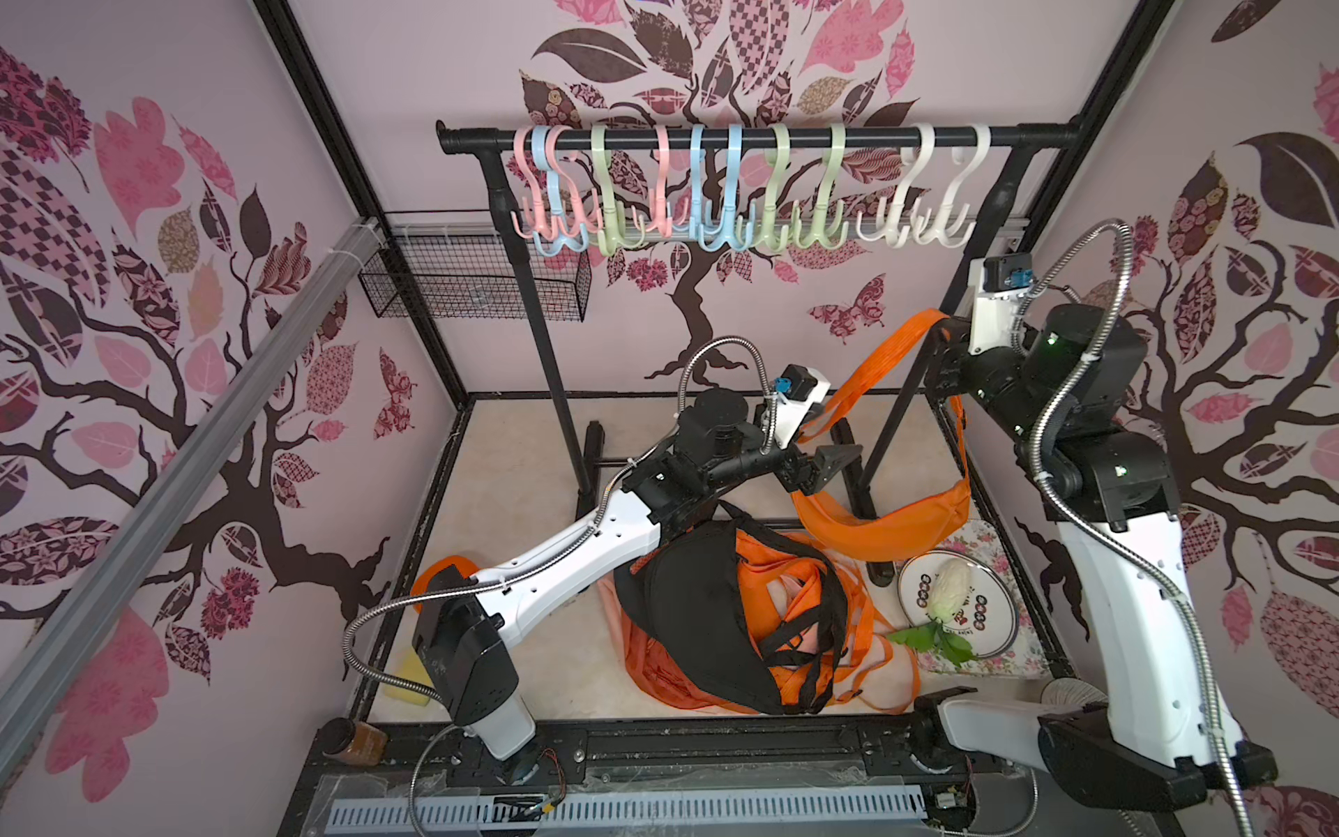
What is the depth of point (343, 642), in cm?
42.4
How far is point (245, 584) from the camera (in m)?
0.654
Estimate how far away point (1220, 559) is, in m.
0.636
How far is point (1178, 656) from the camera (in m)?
0.369
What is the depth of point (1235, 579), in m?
0.622
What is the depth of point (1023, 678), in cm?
81.5
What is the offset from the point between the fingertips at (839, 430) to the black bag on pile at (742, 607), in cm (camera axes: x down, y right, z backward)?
28.0, -10.6, -15.6
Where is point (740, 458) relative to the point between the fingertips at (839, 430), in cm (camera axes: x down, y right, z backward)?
3.4, -13.4, 7.2
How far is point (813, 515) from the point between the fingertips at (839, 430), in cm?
19.7
